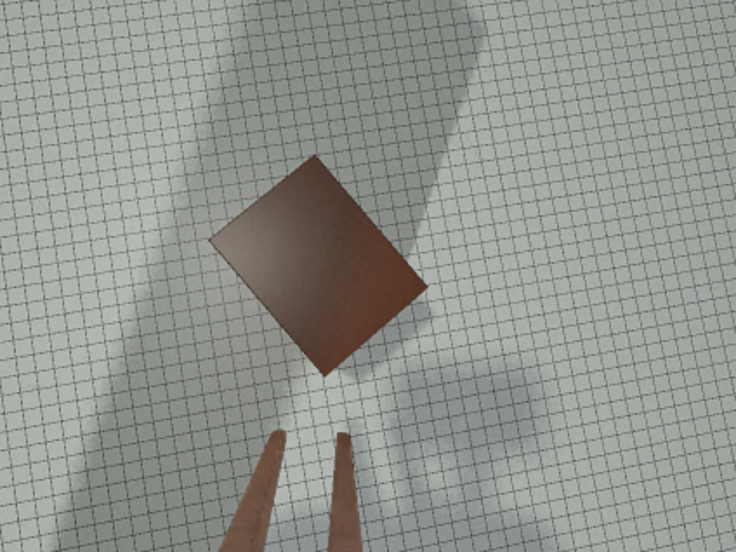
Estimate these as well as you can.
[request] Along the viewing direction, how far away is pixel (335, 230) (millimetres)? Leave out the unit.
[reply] 177
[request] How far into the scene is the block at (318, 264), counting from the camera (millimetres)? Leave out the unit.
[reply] 175
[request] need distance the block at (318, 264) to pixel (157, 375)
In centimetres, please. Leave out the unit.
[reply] 12.4
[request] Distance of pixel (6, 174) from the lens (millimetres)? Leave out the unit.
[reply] 241
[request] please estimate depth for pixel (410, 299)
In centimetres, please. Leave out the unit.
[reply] 17.7
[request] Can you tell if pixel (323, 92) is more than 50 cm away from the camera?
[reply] No.
